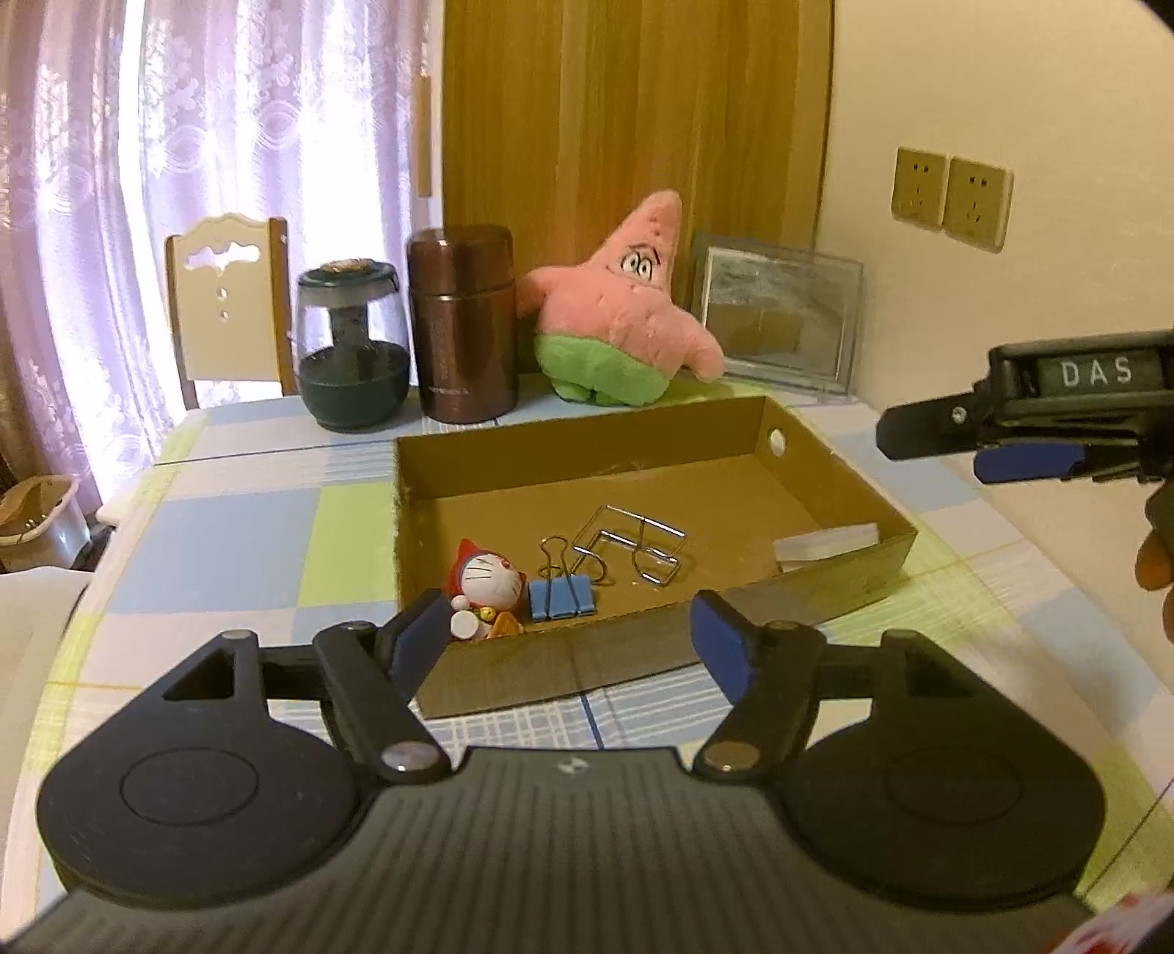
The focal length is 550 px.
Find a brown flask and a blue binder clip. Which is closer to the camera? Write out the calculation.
Brown flask: at (458, 269), depth ≈ 48.7 cm
Blue binder clip: at (560, 594), depth ≈ 34.3 cm
Comparison: 34.3 < 48.7
Closer to the camera: blue binder clip
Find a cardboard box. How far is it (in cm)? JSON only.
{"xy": [698, 468], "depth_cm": 49.5}
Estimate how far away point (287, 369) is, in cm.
109.0
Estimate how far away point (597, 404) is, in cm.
59.9
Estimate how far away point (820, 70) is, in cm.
53.2
